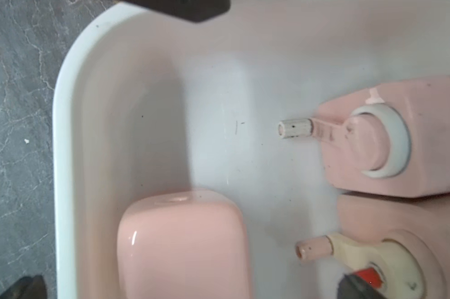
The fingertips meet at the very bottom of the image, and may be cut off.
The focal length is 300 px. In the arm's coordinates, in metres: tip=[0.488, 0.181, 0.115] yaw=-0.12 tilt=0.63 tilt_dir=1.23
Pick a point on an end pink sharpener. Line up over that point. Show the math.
End pink sharpener: pixel (183, 238)
Going straight down, the gripper lands at: (182, 267)
Error right in the image: about 0.000 m
Error up in the image: about 0.010 m
Image right, in the arm's axes = (cos(yaw), sin(yaw)) = (cos(-0.12), sin(-0.12)) = (0.993, -0.120)
Image up, in the arm's axes = (-sin(yaw), cos(yaw)) = (0.120, 0.993)
Move = error right * image right + error up * image up = 0.000 * (0.993, -0.120) + 0.010 * (0.120, 0.993) = (0.001, 0.010) m
New position = tip + move = (0.488, 0.181) + (0.001, 0.010) = (0.489, 0.191) m
Length of the move = sqrt(0.001^2 + 0.010^2) = 0.010 m
Lined up already (within 0.02 m)? 0.010 < 0.02, so yes
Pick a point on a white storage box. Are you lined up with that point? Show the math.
White storage box: pixel (174, 95)
Going straight down, the gripper lands at: (182, 267)
Error right in the image: about 0.002 m
Error up in the image: about 0.080 m
Image right, in the arm's axes = (cos(yaw), sin(yaw)) = (cos(-0.12), sin(-0.12)) = (0.993, -0.120)
Image up, in the arm's axes = (-sin(yaw), cos(yaw)) = (0.120, 0.993)
Move = error right * image right + error up * image up = 0.002 * (0.993, -0.120) + 0.080 * (0.120, 0.993) = (0.012, 0.079) m
New position = tip + move = (0.488, 0.181) + (0.012, 0.079) = (0.500, 0.260) m
Length of the move = sqrt(0.012^2 + 0.079^2) = 0.080 m
Lined up (within 0.02 m)? 0.080 >= 0.02, so no
